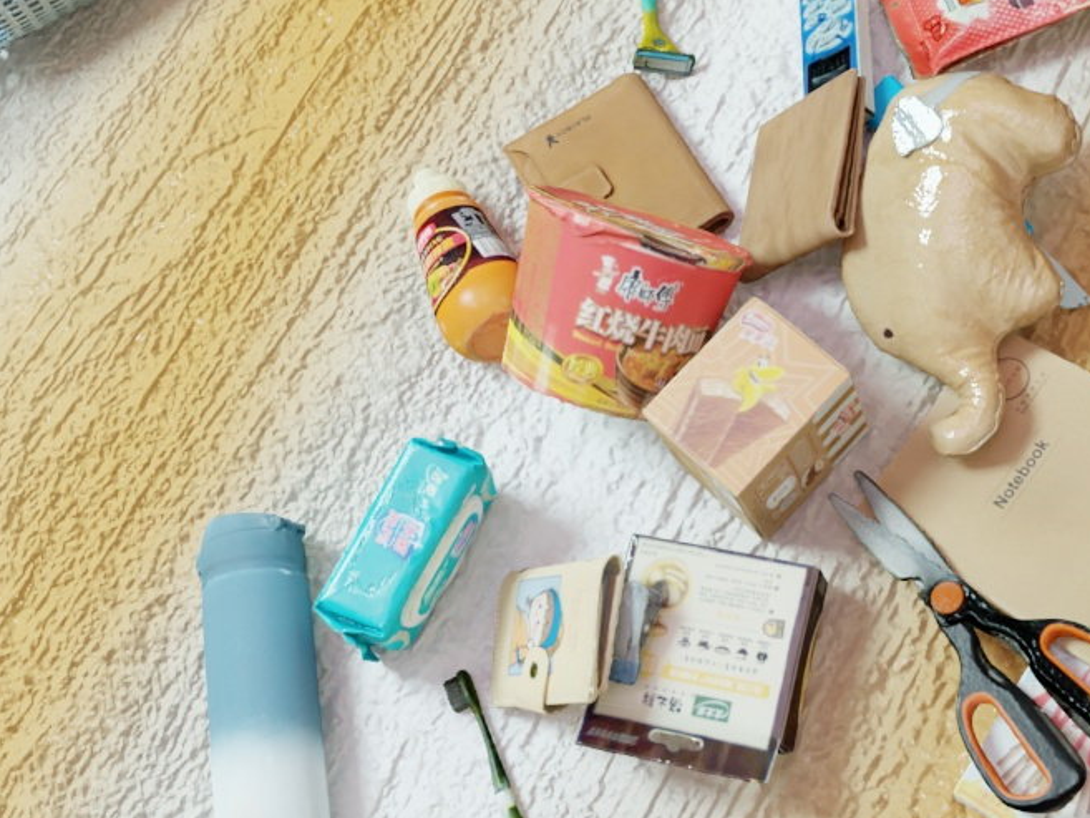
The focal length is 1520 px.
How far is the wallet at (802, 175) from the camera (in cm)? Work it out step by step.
Endpoints: (855, 70), (743, 280)
Actual size ≈ 14.6 cm
Apparent size = √((855 - 743)² + (280 - 70)²) = 238 px
Distance from the camera = focal length × actual size / apparent size = 1520 × 14.6 / 238 = 93.2 cm
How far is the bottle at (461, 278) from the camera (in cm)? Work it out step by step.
Endpoints: (443, 173), (492, 363)
Actual size ≈ 12.5 cm
Apparent size = √((492 - 443)² + (363 - 173)²) = 196 px
Distance from the camera = focal length × actual size / apparent size = 1520 × 12.5 / 196 = 96.9 cm
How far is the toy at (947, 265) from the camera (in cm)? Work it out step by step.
Endpoints: (1027, 87), (942, 454)
Actual size ≈ 22.2 cm
Apparent size = √((1027 - 942)² + (454 - 87)²) = 377 px
Distance from the camera = focal length × actual size / apparent size = 1520 × 22.2 / 377 = 89.5 cm
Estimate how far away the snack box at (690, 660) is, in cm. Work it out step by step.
Endpoints: (726, 549), (683, 768)
Actual size ≈ 12.6 cm
Apparent size = √((726 - 683)² + (768 - 549)²) = 223 px
Distance from the camera = focal length × actual size / apparent size = 1520 × 12.6 / 223 = 85.9 cm
